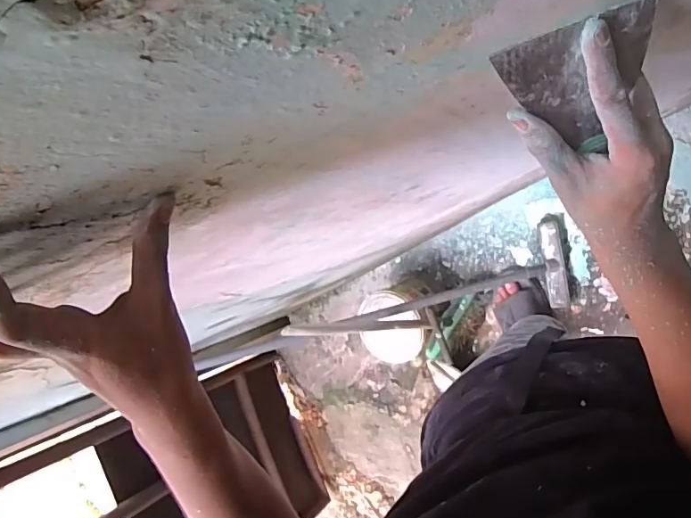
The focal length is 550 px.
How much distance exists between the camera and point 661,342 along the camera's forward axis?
31.3 cm

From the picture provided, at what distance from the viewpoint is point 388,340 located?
4.695 feet

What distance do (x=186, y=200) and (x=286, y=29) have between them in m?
0.142

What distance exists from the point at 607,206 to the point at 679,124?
3.374 feet

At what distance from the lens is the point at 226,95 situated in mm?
185

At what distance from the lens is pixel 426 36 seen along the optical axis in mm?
200

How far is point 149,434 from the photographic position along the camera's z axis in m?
0.271

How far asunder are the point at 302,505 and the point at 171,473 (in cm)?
180.6

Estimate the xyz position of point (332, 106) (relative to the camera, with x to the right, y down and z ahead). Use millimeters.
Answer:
(-8, -67, 240)

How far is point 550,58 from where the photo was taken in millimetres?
252

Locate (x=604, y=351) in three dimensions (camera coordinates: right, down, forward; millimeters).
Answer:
(239, 90, 469)

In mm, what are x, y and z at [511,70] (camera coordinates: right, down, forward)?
(80, -95, 255)

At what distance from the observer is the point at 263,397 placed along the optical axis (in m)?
1.920

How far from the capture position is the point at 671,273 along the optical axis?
303mm

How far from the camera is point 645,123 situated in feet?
0.870
